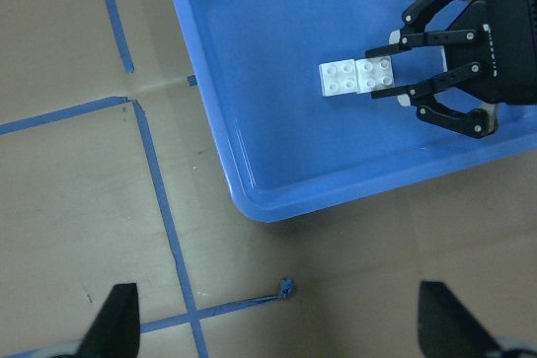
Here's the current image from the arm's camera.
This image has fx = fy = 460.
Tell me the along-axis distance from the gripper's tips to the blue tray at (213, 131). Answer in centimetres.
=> 28.1cm
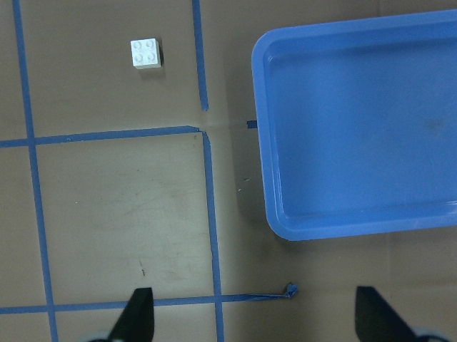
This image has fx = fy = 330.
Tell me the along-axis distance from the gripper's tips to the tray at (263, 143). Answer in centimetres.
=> 26.3cm
